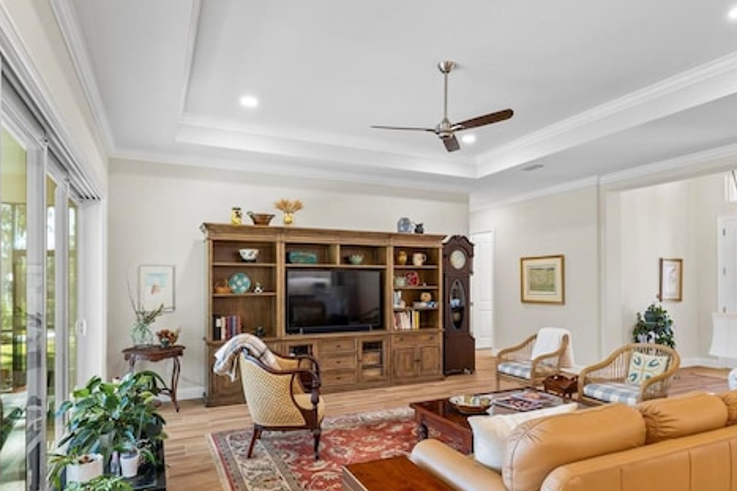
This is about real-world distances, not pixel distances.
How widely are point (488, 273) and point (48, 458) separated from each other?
7853mm

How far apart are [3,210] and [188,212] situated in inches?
138

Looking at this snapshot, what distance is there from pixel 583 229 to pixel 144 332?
5.84 metres

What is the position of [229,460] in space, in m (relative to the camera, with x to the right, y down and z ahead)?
(-1.04, 1.62, 3.50)

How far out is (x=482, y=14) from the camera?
126 inches

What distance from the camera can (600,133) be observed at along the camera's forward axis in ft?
15.9

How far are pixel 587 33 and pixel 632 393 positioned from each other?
2.80m

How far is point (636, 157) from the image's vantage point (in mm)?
5578

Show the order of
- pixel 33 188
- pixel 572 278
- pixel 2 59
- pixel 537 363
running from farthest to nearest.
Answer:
pixel 572 278, pixel 537 363, pixel 33 188, pixel 2 59

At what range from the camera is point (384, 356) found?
6.00 meters

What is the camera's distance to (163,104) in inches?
163

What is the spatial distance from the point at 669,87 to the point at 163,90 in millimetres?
4221

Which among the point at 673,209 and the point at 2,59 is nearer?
the point at 2,59

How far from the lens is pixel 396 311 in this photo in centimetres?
630

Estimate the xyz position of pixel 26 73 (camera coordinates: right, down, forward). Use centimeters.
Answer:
(-137, -68, 200)

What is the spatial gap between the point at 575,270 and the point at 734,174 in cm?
225

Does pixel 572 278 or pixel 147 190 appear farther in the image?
pixel 572 278

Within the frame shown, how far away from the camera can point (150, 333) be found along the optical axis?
5.14 metres

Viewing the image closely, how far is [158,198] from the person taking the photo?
5.48m

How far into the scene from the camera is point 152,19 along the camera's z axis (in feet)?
9.41

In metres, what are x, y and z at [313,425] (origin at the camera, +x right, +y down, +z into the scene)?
(-0.41, 1.36, 3.50)

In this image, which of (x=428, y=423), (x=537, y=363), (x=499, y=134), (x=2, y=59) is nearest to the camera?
(x=2, y=59)

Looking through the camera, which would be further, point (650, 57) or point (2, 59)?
point (650, 57)
